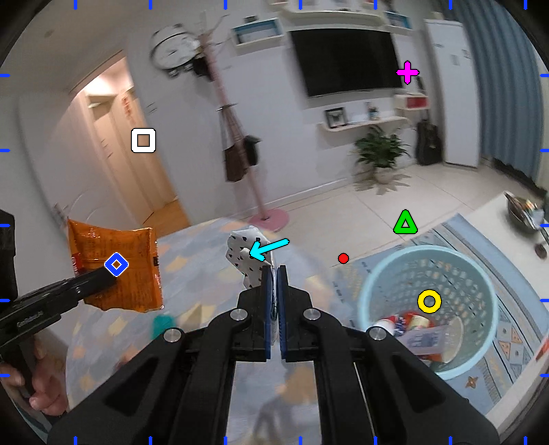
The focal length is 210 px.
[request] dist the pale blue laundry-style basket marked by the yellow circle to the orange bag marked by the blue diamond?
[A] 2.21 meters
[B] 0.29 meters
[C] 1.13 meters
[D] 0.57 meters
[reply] [D] 0.57 meters
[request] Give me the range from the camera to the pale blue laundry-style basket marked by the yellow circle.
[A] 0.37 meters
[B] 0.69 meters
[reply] [A] 0.37 meters
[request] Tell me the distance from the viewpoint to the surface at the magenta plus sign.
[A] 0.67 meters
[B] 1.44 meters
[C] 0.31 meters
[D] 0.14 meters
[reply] [B] 1.44 meters
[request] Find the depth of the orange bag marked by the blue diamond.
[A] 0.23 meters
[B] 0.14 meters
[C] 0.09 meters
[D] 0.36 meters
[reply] [B] 0.14 meters
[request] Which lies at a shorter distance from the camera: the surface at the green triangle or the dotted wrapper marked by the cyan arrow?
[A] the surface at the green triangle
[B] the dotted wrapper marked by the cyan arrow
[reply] [B] the dotted wrapper marked by the cyan arrow
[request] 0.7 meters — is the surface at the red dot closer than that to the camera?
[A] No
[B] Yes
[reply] [A] No
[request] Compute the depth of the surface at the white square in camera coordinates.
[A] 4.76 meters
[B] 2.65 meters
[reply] [B] 2.65 meters
